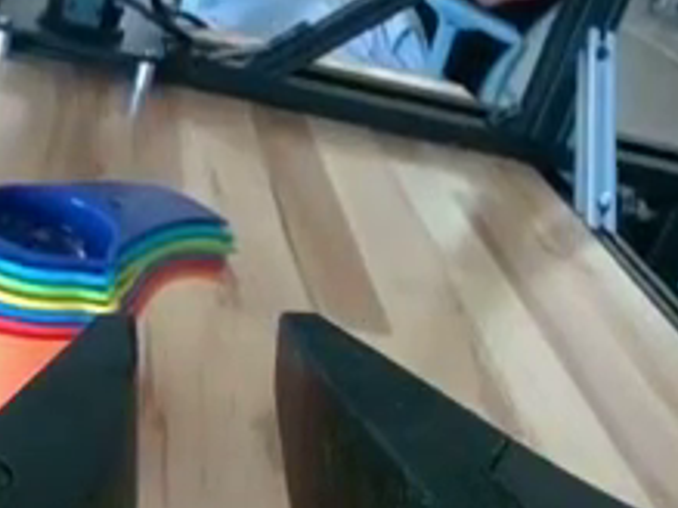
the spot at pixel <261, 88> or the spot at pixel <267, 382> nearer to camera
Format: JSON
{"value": "spot at pixel <267, 382>"}

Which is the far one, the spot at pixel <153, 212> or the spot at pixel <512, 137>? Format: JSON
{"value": "spot at pixel <512, 137>"}

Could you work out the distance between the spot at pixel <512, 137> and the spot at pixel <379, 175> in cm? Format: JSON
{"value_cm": 16.8}

